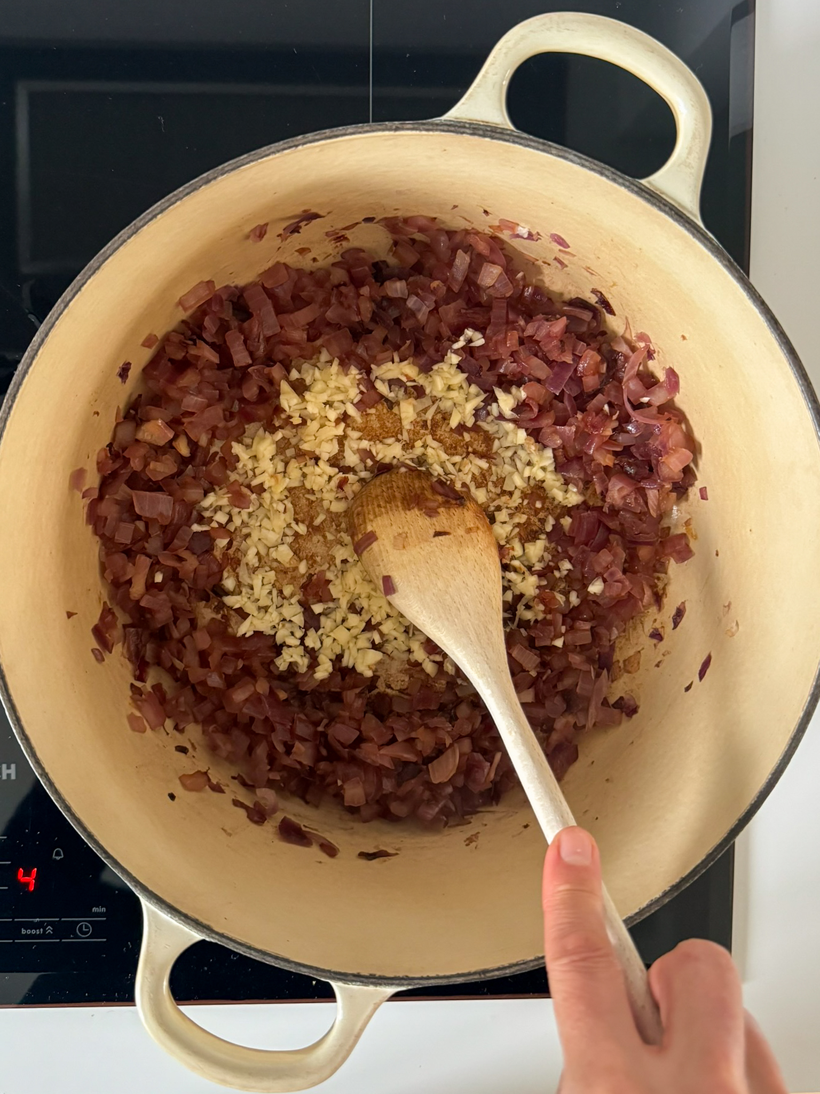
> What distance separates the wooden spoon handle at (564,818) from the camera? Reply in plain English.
Close to 31.7 cm.
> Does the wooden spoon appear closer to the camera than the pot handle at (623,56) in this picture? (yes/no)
No.
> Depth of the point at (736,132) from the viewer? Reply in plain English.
Around 37.5 cm.
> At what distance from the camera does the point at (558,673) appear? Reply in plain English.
Roughly 39.9 cm from the viewpoint.
